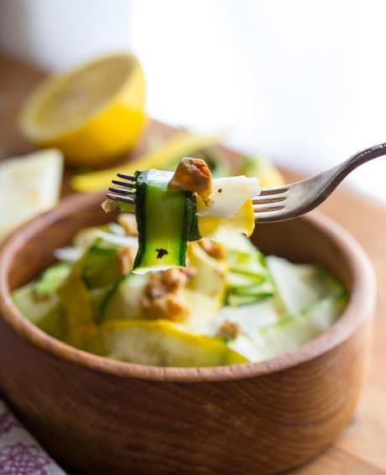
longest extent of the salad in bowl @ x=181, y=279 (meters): 0.134
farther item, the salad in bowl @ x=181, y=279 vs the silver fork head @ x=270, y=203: salad in bowl
